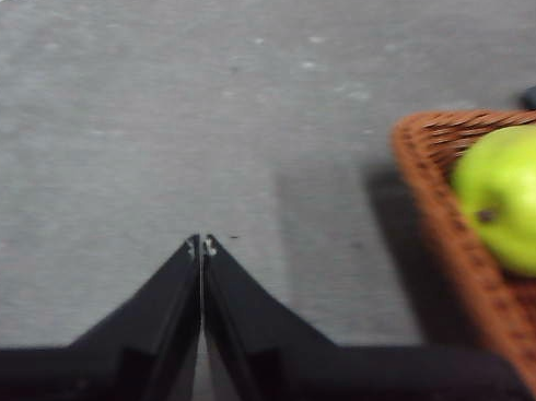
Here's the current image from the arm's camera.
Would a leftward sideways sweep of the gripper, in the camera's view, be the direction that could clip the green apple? no
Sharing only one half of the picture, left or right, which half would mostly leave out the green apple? left
